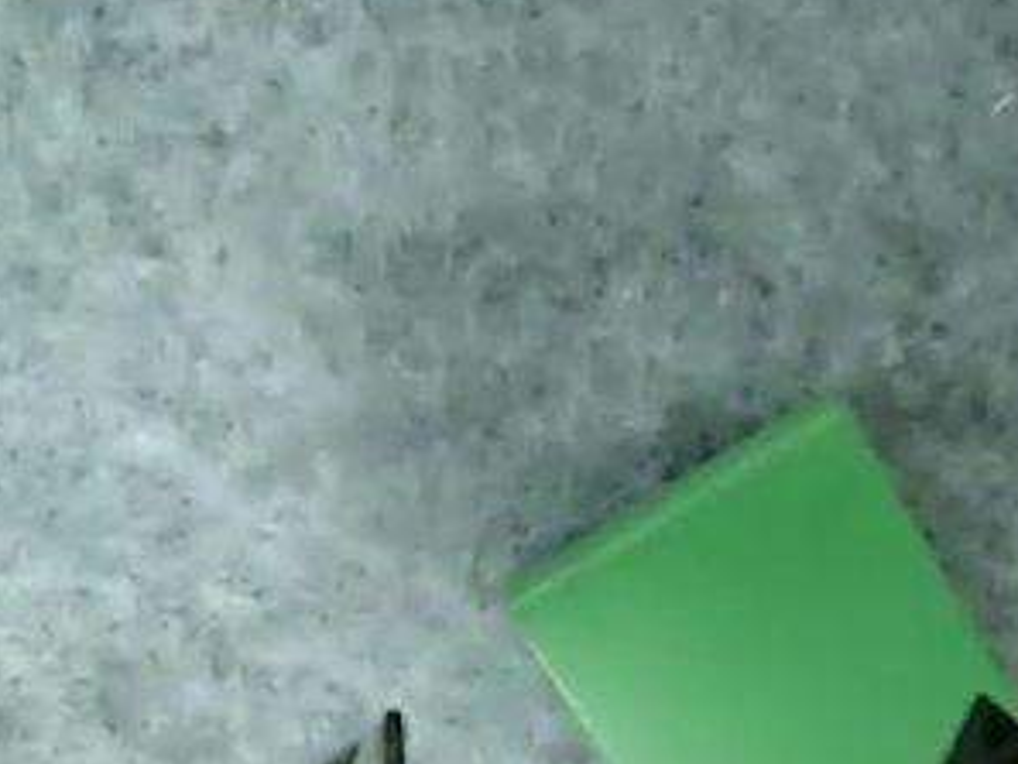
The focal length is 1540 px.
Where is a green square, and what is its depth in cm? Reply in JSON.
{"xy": [755, 642], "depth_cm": 14.0}
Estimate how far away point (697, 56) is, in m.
0.135
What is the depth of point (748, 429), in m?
0.143
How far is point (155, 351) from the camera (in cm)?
14.0
